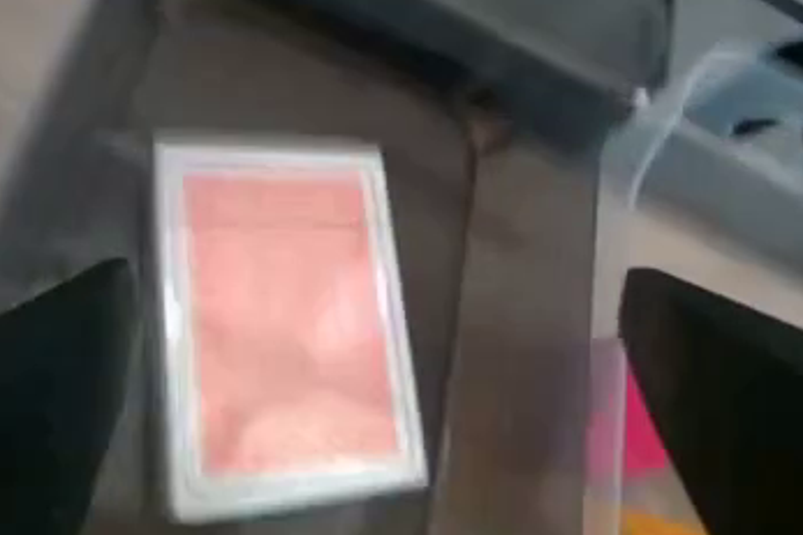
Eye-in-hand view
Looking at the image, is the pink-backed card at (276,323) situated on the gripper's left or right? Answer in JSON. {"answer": "left"}
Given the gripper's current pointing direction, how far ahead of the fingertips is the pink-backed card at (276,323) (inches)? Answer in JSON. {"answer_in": 3}
